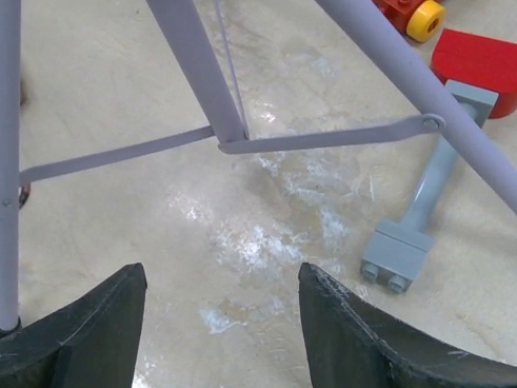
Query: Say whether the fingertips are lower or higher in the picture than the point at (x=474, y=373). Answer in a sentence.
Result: The fingertips are higher in the picture.
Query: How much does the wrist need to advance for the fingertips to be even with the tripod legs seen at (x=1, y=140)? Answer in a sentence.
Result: For the fingertips to be even with the tripod legs seen at (x=1, y=140), the arm must advance 7.9 cm.
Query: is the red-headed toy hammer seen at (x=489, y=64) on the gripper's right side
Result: yes
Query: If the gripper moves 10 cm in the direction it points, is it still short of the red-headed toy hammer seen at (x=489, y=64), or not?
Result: yes
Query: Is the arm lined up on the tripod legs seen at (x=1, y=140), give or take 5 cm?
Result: no
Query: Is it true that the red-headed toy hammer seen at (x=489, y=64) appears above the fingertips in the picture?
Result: Yes.
